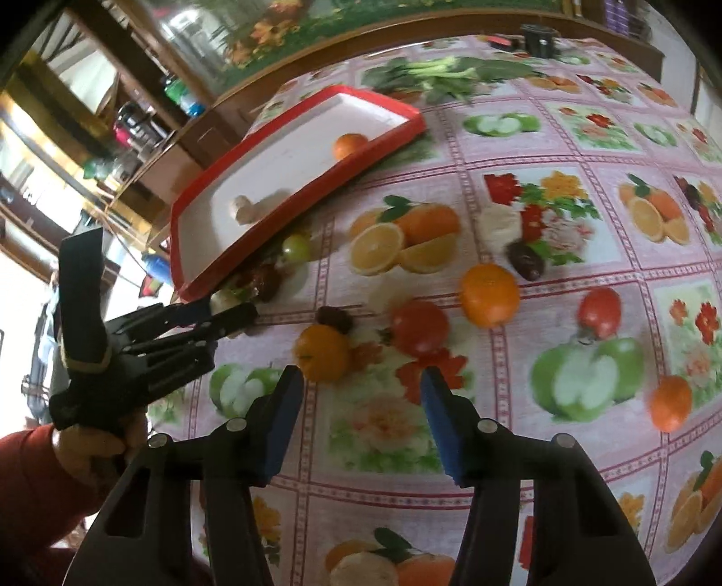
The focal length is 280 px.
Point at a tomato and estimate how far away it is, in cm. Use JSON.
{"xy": [419, 326], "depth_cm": 14.3}
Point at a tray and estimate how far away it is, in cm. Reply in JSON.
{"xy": [284, 167], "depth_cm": 29.0}
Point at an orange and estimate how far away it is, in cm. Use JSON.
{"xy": [490, 295], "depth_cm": 13.2}
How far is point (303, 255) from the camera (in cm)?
21.4
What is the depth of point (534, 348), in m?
0.136
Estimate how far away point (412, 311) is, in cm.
14.9
